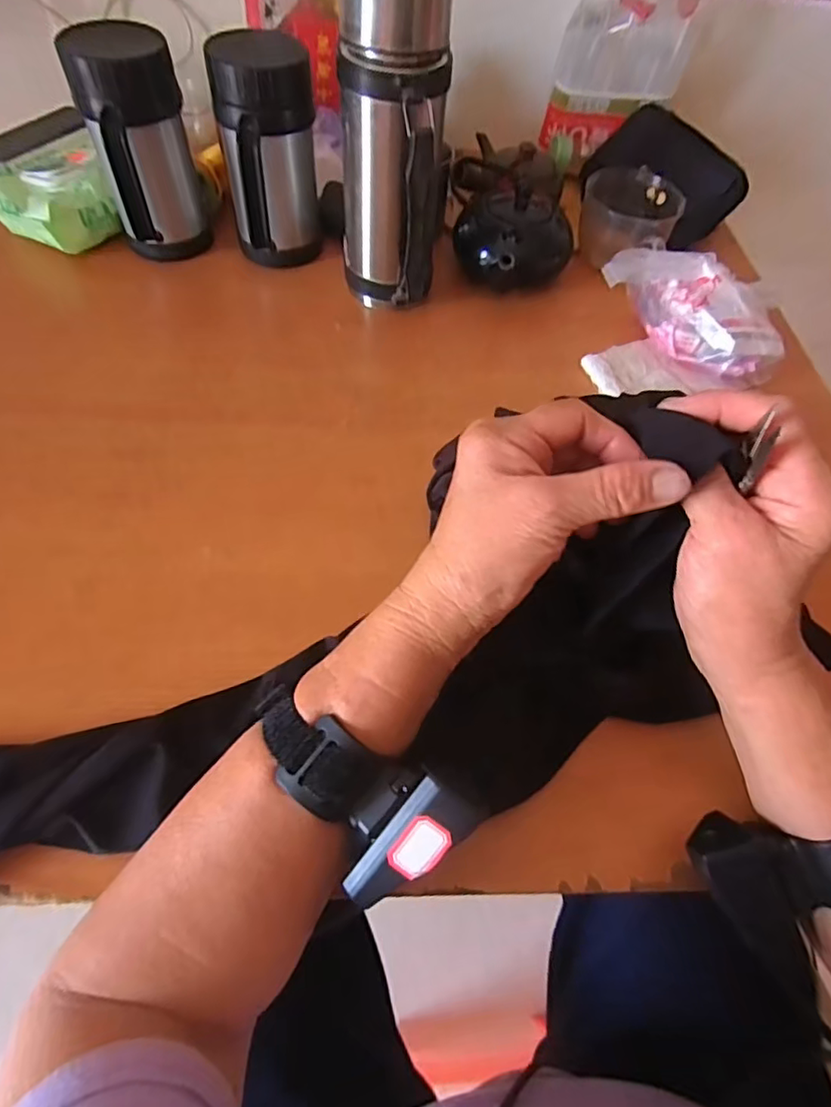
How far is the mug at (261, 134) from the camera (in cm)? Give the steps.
Edges: (251, 29), (292, 267)
Actual size ≈ 23.1 cm
Size in pixels = √((292 − 251)² + (267 − 29)²) = 242 px
Focal length ≈ 570 px
Distance from the camera = focal length × actual size ÷ size in pixels = 570 × 23.1 ÷ 242 = 54.4 cm
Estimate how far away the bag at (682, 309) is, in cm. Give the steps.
Edges: (618, 252), (768, 375)
Actual size ≈ 18.0 cm
Size in pixels = √((768 − 618)² + (375 − 252)²) = 194 px
Distance from the camera = focal length × actual size ÷ size in pixels = 570 × 18.0 ÷ 194 = 52.9 cm
